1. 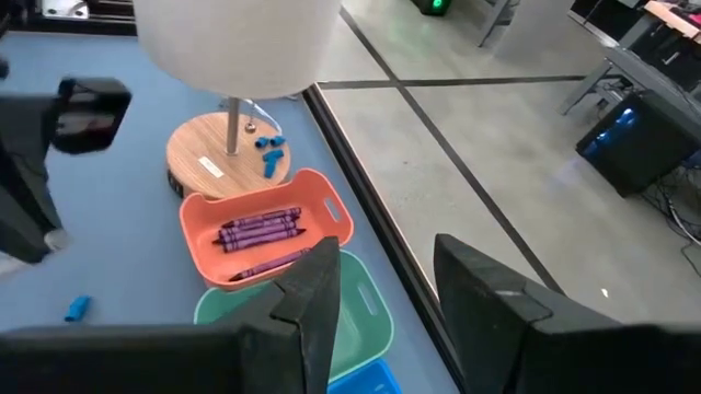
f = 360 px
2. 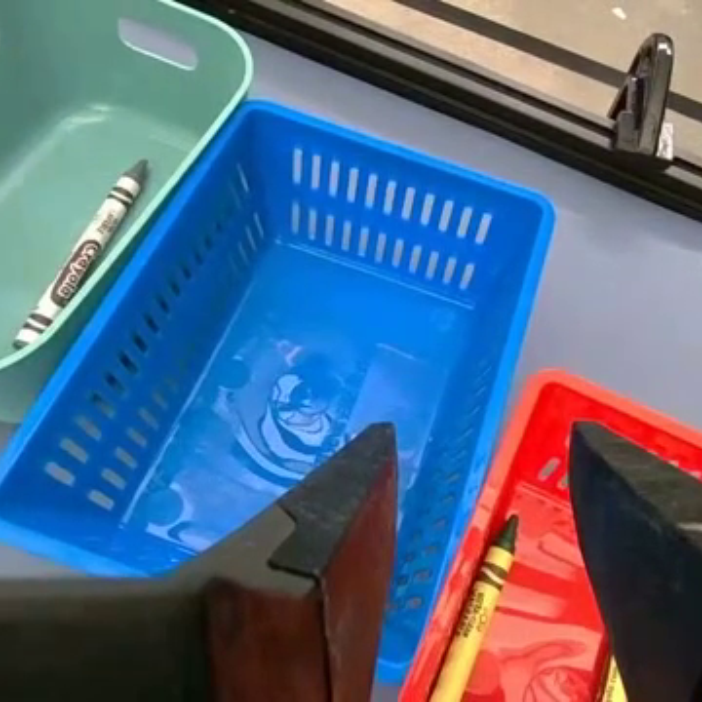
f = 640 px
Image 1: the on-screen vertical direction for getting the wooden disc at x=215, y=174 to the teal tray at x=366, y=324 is down
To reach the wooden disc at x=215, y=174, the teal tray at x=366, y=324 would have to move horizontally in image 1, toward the left.
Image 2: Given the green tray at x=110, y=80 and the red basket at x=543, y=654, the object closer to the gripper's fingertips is the red basket.
